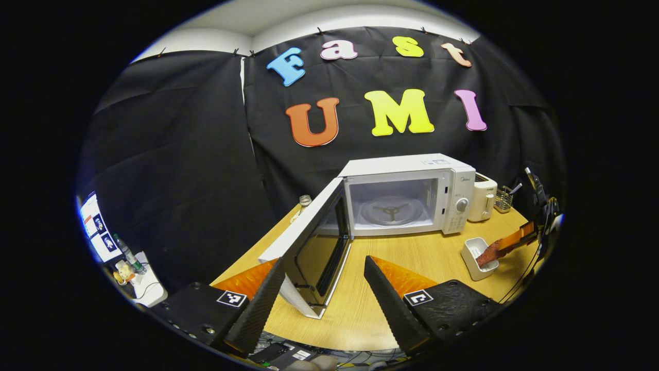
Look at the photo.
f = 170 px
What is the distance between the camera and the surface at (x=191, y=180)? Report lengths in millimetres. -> 625 millimetres.
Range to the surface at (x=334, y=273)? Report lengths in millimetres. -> 340 millimetres.
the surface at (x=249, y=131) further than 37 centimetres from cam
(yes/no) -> Yes.
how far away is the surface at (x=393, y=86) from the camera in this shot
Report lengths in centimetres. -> 68.2 centimetres.
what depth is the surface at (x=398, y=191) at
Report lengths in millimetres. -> 639 millimetres.
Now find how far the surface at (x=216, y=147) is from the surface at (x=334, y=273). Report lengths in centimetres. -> 86.6 centimetres.
